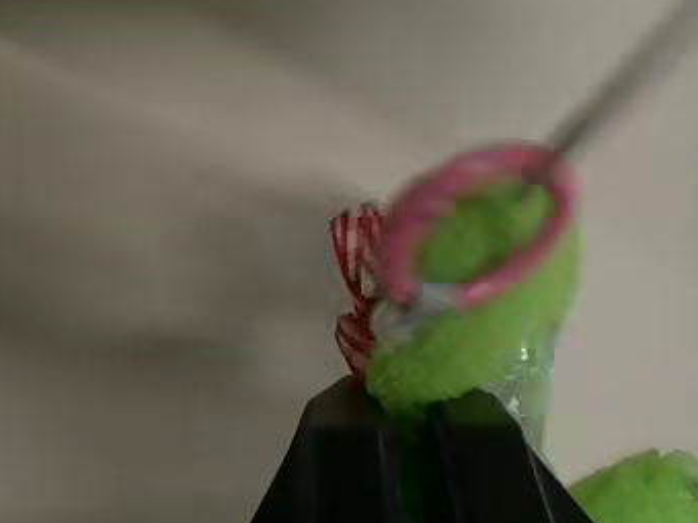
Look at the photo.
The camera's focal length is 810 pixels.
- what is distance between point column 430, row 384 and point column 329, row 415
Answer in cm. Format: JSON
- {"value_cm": 1.1}
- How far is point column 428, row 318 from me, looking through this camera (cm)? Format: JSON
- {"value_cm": 7.8}
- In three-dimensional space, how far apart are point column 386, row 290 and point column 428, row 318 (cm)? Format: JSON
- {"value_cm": 0.5}
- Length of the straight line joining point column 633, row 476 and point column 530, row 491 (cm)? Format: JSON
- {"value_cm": 3.6}
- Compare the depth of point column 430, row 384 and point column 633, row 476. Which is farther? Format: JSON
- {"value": "point column 633, row 476"}
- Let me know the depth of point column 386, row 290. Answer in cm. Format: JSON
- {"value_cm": 7.9}
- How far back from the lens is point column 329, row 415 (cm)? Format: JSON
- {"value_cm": 7.3}
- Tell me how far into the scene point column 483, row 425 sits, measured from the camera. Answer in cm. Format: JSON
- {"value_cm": 7.3}
